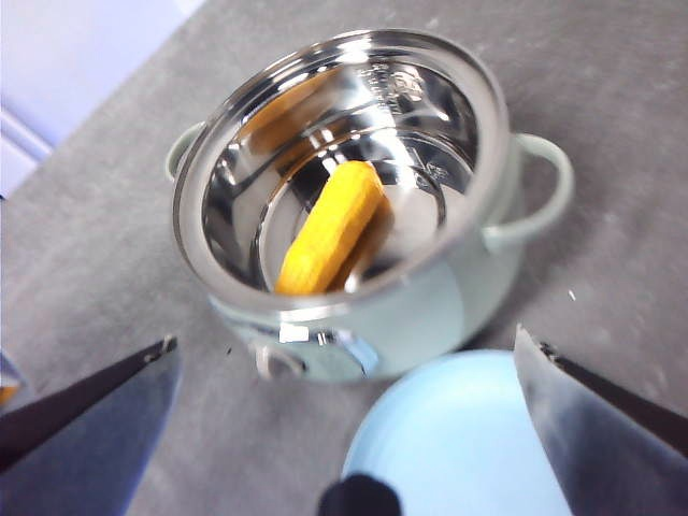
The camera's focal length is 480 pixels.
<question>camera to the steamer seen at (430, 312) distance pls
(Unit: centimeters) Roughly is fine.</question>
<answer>29 cm</answer>
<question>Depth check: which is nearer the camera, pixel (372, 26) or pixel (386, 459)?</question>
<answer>pixel (386, 459)</answer>
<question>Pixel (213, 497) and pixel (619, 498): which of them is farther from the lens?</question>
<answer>pixel (213, 497)</answer>
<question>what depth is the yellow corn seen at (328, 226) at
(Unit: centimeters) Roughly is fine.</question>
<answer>36 cm</answer>
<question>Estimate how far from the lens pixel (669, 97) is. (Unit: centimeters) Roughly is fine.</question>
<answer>41 cm</answer>
